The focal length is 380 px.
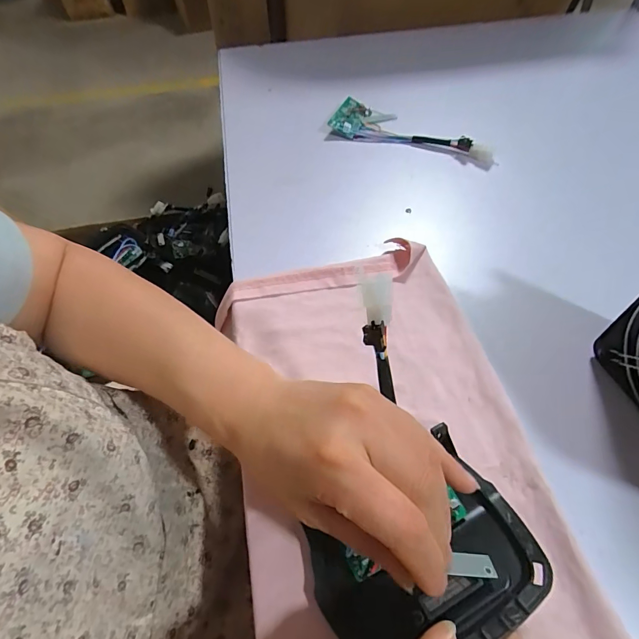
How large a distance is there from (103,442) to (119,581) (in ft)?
0.28

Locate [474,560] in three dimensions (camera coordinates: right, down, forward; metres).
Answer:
(0.083, 0.130, 0.205)

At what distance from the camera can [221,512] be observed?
327mm

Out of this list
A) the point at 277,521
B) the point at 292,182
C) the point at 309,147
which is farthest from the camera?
the point at 292,182

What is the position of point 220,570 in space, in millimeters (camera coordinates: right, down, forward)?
(-80, 202, 307)

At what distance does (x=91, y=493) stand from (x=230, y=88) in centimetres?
77.1

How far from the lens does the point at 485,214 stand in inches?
38.69

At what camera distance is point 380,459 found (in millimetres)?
173

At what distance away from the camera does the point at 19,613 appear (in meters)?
0.17

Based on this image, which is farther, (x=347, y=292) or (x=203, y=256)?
(x=203, y=256)

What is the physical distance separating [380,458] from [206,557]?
0.20 meters

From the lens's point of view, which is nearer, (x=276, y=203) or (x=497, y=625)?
(x=497, y=625)

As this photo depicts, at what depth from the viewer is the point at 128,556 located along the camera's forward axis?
232 mm

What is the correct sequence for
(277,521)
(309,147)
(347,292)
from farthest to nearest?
(309,147), (347,292), (277,521)

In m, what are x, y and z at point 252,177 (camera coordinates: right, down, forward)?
(-0.161, -0.340, 0.914)

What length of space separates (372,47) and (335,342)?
66.7 cm

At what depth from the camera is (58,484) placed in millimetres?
199

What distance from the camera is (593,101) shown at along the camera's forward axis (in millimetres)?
657

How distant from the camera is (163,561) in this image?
0.25 m

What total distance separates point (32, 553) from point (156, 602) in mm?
101

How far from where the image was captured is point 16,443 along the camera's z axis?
0.18m

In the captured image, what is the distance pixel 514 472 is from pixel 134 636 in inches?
10.31

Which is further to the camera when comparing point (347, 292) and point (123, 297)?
point (347, 292)
